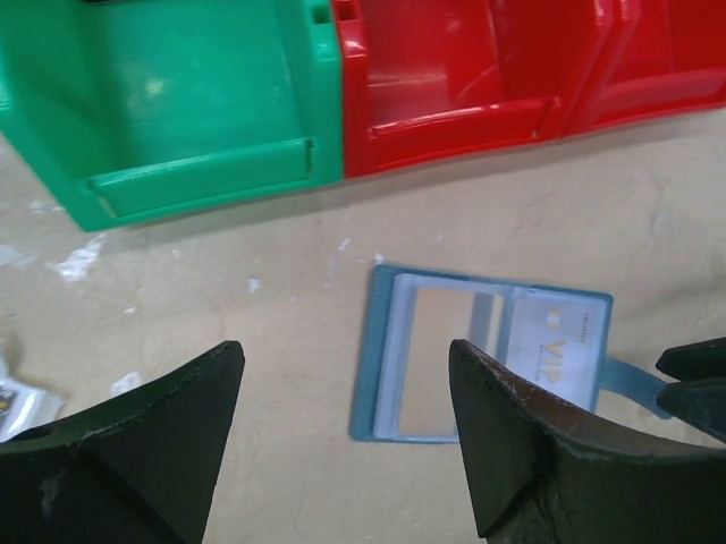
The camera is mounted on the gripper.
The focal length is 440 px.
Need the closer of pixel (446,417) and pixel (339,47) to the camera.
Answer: pixel (339,47)
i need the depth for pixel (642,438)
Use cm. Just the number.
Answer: 7.0
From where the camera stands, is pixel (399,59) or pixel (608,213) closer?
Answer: pixel (399,59)
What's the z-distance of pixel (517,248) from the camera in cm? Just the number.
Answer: 27.1
